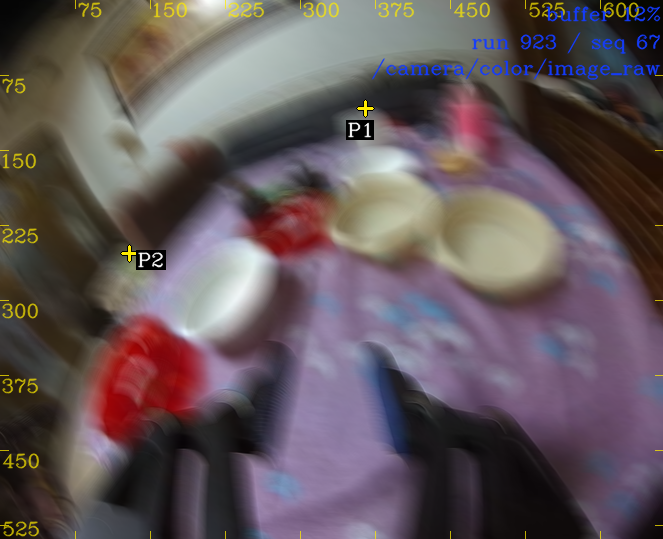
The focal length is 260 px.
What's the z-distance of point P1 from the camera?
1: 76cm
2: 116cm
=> 2: 116cm
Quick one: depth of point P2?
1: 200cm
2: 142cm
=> 1: 200cm
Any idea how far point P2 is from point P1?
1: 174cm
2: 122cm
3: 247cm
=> 3: 247cm
